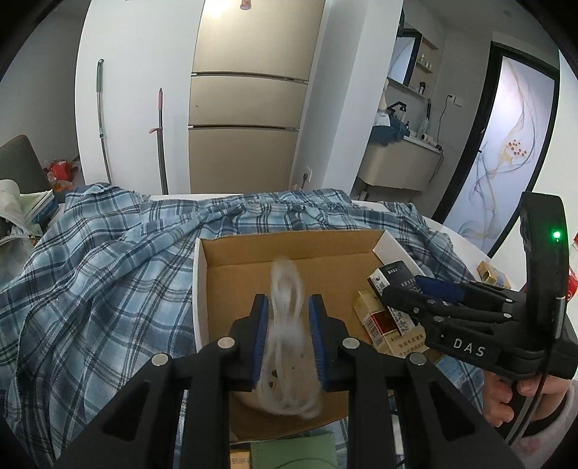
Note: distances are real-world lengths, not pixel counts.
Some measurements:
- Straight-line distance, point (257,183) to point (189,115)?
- 0.491 m
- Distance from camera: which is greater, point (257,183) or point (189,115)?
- point (257,183)
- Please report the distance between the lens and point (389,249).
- 0.277 m
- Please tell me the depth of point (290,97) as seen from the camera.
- 0.852 m
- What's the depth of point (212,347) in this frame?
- 0.072 m
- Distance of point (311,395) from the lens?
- 0.133 m
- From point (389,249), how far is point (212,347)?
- 0.264 m
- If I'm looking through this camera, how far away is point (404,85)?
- 1.330 m
